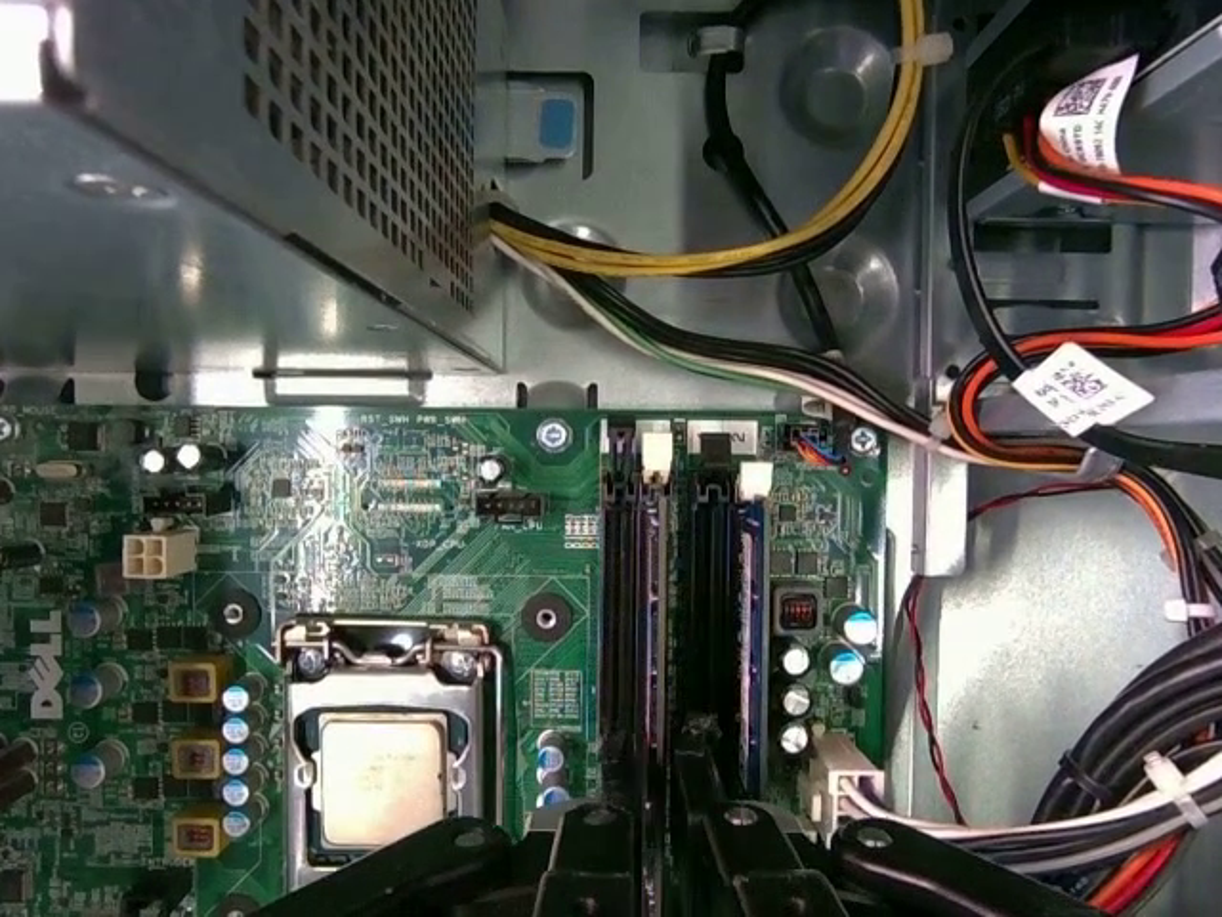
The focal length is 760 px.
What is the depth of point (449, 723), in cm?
17.7
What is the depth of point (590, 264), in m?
0.158
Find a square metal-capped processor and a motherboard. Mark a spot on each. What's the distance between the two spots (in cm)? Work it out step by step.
Square metal-capped processor: pixel (384, 765), depth: about 17.5 cm
Motherboard: pixel (302, 635), depth: about 17.7 cm
Difference in the image plane: about 3.6 cm
Depth difference = 17.7 - 17.5 = 0.2 cm
Total distance = sqrt(difference in the image plane^2 + depth difference^2) = sqrt(3.6^2 + 0.2^2) = 3.6 cm
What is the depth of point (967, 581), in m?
0.193
